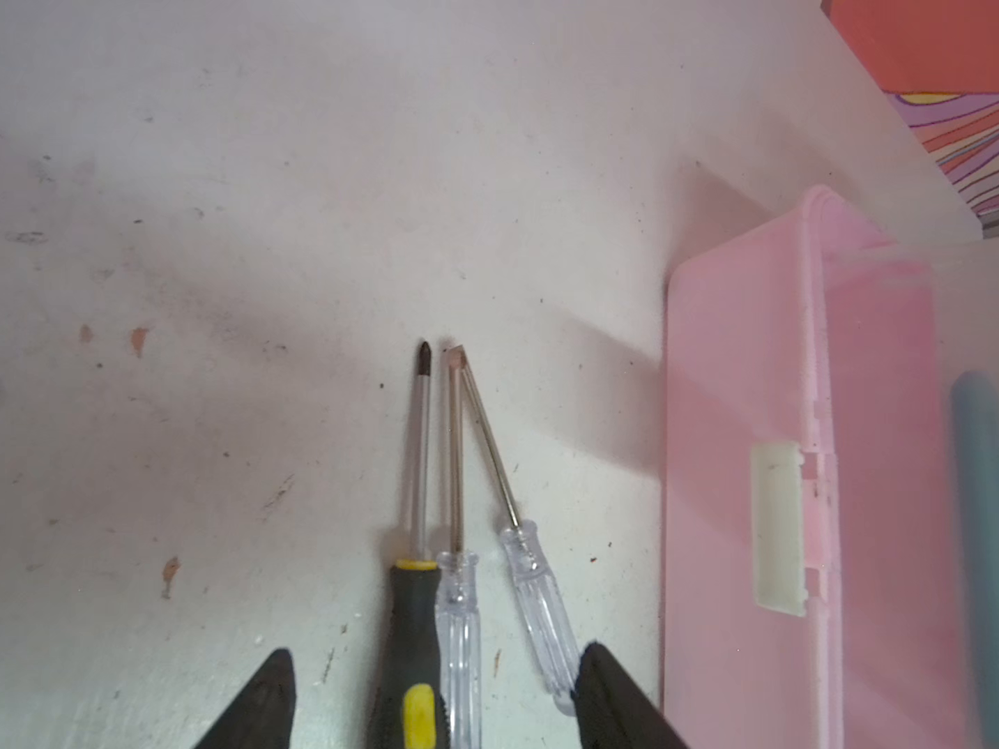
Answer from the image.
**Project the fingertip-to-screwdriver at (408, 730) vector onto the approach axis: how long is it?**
around 2.5 cm

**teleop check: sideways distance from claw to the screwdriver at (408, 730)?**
left by 0.6 cm

